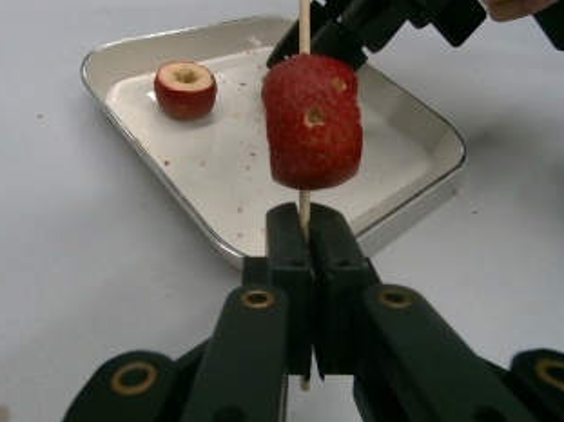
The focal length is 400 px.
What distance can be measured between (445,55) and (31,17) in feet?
0.960

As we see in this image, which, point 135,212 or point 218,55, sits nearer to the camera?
point 135,212

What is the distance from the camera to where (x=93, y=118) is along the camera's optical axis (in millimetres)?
179

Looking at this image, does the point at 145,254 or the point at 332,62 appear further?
the point at 145,254

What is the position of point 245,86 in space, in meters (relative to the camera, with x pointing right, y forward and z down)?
(-0.021, 0.219, -0.070)

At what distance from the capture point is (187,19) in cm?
26.0

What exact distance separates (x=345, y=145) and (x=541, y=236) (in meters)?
0.167

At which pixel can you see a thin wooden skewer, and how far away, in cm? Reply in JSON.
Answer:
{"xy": [305, 207], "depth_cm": 9.3}

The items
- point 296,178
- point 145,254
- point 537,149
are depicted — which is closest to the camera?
point 296,178

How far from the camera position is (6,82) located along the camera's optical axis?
18.1 cm

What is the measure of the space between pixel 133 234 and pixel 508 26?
423mm

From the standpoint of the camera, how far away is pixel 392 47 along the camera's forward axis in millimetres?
305

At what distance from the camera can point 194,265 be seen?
5.63 inches

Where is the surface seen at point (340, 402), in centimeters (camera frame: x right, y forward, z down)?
(1.8, 12.5, 6.1)

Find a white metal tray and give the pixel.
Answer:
(419, 201)

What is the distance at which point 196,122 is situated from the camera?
19.0 cm

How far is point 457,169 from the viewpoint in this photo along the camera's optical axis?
0.187 meters

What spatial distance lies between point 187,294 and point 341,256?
2.93 inches

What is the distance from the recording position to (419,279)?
0.165m
